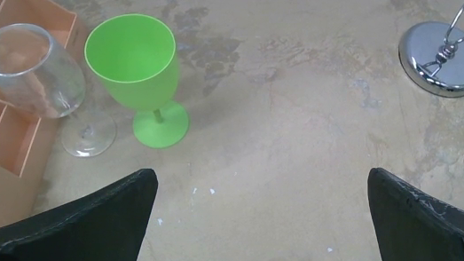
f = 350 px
Is a leftward sweep from the image centre the one that risks meeting the green cup near (130, 49)? Format: JSON
=> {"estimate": "yes"}
Which direction, right or left, would a camera pan that heads toward the green cup near (130, 49)? Format: JSON
=> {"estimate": "left"}
